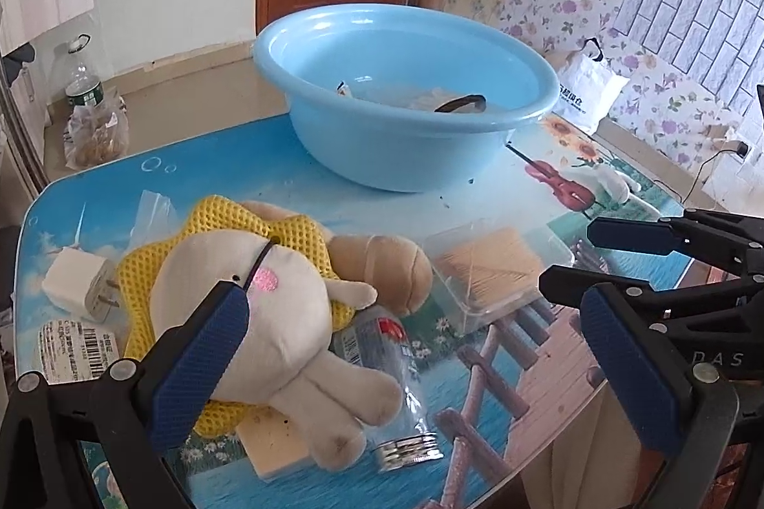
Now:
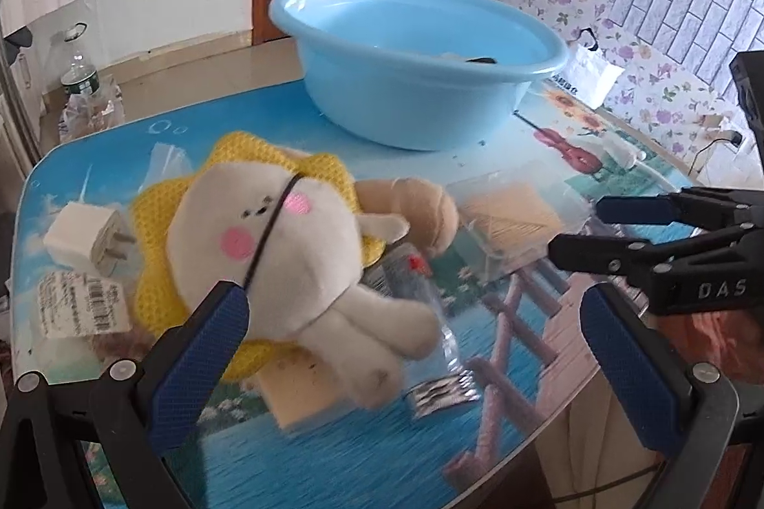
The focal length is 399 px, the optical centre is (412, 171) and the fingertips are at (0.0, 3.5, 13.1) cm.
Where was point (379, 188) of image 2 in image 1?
[354, 247]
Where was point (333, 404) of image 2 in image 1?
[304, 457]
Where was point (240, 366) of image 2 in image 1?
[217, 425]
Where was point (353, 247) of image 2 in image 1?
[322, 315]
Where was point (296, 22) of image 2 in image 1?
[276, 69]
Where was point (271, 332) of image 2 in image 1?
[244, 397]
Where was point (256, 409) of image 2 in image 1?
[238, 453]
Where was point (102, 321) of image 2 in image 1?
[97, 368]
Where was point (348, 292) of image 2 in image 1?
[316, 359]
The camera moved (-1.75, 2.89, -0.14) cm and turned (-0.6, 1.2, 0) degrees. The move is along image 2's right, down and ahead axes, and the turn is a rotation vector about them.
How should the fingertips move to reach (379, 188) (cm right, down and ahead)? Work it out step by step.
Match in image 1: (354, 247)
Lens distortion: small
With the camera's turn undone = (354, 247) rotated by (0.6, -1.2, 0) degrees = (346, 243)
Parallax in y = 243 - 188 = 55 px
Pixels from centre = 243 - 171 = 72 px
Depth = (focal length * move down - pixels from centre * move ahead) / parallax = (399 * 2.89 - 72 * (-0.14)) / 55 = (1153.11 - (-10.08)) / 55 = 1163.19 / 55 = 21.1 cm
Right of the camera = (x - centre x) * depth / focal length = (379 - 412) * 21.1 / 399 = -1.7 cm
Down from the camera = (y - centre y) * depth / focal length = (188 - 171) * 21.1 / 399 = 0.9 cm
Offset = (right, down, depth) - fingertips = (-1.7, 0.9, 21.1) - (0.0, 3.5, 13.1) = (-1.7, -2.6, 8.0) cm
Between the fingers? no
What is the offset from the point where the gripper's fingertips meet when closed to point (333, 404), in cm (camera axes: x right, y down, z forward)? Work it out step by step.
Match in image 1: (304, 457)
Lens distortion: too large to triangulate
Depth by eye: about 13.5 cm
Right of the camera: about -3.1 cm
Down from the camera: about 9.2 cm
Offset = (right, down, depth) - fingertips = (-3.1, 9.2, 13.5) - (0.0, 3.5, 13.1) = (-3.1, 5.7, 0.4) cm
Between the fingers? no
